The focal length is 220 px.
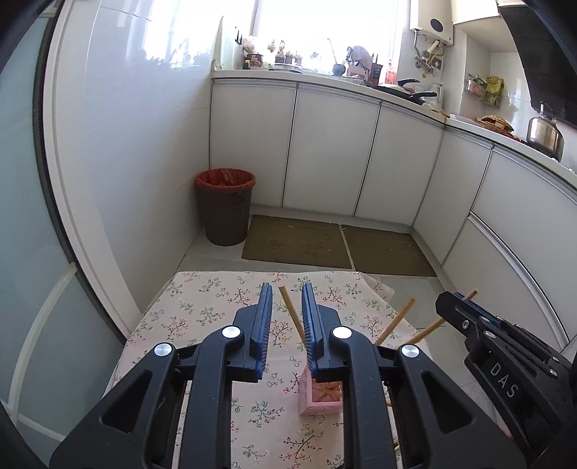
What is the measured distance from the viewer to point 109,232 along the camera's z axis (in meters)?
0.404

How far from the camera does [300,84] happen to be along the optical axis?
0.832m

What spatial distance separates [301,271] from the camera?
92.7 cm

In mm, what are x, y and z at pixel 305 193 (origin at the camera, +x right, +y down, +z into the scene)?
(88, -224, 1149)

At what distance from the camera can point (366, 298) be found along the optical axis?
1.564 ft

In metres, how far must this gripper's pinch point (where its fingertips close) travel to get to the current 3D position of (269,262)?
0.823

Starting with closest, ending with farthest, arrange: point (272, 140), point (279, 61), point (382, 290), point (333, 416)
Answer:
point (333, 416), point (382, 290), point (272, 140), point (279, 61)

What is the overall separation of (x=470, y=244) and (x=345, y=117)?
31.85 inches

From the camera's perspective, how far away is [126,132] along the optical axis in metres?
0.394

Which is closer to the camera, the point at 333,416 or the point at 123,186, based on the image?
the point at 333,416

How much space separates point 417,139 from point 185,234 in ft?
4.007

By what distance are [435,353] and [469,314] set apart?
2.546ft

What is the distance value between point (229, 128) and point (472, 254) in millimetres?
1243

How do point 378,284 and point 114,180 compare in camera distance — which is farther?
point 378,284

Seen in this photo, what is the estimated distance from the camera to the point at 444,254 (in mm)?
900

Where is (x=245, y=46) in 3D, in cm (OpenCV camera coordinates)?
(-28.9, -126.9, 106.6)

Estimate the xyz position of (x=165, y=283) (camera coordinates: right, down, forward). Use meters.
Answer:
(-0.463, 0.176, 0.734)

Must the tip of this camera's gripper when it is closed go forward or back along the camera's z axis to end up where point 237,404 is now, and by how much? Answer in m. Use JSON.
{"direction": "forward", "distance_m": 0.135}

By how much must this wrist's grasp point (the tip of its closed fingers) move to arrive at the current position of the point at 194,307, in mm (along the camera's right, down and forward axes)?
(-192, 111, 280)

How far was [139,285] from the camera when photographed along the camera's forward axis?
553 mm

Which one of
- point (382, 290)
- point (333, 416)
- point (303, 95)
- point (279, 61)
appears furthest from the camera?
point (279, 61)

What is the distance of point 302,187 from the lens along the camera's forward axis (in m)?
1.131

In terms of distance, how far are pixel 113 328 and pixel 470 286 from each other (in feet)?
3.838

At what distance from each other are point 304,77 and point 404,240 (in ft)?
3.458

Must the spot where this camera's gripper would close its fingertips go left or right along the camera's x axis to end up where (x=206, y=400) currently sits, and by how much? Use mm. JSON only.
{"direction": "left", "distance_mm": 23}

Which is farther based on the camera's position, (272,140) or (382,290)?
(272,140)

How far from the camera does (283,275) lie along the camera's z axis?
1.665 feet
